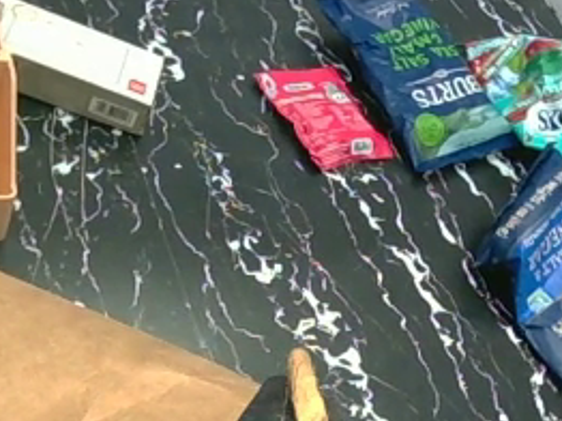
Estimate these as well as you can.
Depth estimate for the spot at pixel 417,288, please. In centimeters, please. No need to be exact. 63 cm
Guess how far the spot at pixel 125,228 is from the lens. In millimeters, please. 558 mm
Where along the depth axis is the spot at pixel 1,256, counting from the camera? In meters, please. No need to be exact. 0.51 m
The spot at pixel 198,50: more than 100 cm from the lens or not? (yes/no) no
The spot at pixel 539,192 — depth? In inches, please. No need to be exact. 27 in
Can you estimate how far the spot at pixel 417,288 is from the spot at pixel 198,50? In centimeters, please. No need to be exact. 26 cm
